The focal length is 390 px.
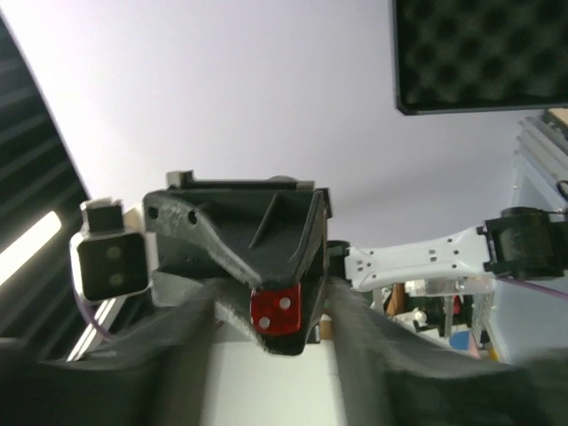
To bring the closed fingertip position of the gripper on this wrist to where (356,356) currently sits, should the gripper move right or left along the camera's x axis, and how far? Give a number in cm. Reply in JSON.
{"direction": "right", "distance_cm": 2.2}

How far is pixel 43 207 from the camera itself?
2.66 meters

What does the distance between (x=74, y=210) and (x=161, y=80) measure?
266.2 centimetres

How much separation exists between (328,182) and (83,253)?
61.1 centimetres

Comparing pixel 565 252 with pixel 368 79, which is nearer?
pixel 565 252

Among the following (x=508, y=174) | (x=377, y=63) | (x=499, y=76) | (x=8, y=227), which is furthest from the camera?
(x=8, y=227)

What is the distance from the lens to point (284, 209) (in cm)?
20.2

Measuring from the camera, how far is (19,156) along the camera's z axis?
8.220 ft

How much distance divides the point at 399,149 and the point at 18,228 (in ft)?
8.50

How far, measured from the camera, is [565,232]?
18.43 inches

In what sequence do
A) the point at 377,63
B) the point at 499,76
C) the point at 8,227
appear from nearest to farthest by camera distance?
the point at 499,76 → the point at 377,63 → the point at 8,227

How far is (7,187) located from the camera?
7.859 feet

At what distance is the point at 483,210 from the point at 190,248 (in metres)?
0.76

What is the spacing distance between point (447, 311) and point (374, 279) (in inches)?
49.70

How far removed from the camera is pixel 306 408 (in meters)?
2.46

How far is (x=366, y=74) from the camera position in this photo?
26.50 inches

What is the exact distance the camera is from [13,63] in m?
2.51

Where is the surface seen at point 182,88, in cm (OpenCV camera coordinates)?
(-19.0, -23.3, 71.9)

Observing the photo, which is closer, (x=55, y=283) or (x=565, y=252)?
(x=565, y=252)

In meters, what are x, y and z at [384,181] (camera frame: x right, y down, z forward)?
(0.204, -0.064, 0.787)

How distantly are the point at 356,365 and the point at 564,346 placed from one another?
27.57 inches

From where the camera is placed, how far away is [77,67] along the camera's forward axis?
0.72 metres

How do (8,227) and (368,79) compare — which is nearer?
(368,79)

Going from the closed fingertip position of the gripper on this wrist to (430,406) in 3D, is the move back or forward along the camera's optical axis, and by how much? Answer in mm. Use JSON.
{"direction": "back", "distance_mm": 97}

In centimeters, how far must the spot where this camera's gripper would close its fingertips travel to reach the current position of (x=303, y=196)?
6.8

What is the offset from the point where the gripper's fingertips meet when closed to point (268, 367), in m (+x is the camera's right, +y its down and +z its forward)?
(-0.104, 1.051, 2.518)

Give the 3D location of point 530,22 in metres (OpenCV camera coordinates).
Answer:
(0.256, -0.198, 0.403)
